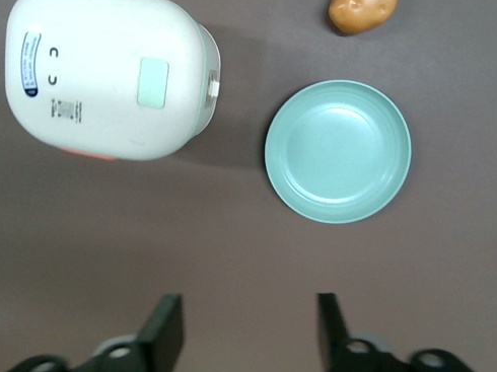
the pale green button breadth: 0.025m
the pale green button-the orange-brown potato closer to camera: the pale green button
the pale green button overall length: 0.043m
